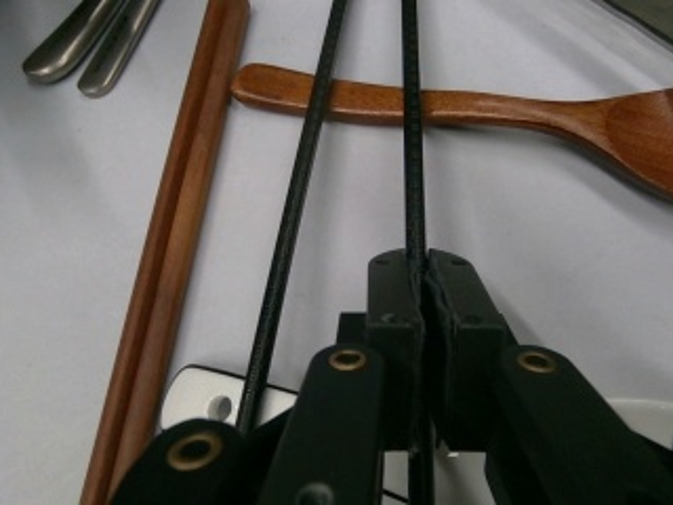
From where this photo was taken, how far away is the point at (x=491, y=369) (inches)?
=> 2.6 inches
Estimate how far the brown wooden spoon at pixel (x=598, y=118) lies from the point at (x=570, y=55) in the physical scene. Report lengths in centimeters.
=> 3.9 centimeters
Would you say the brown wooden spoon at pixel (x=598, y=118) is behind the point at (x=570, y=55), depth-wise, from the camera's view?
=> No
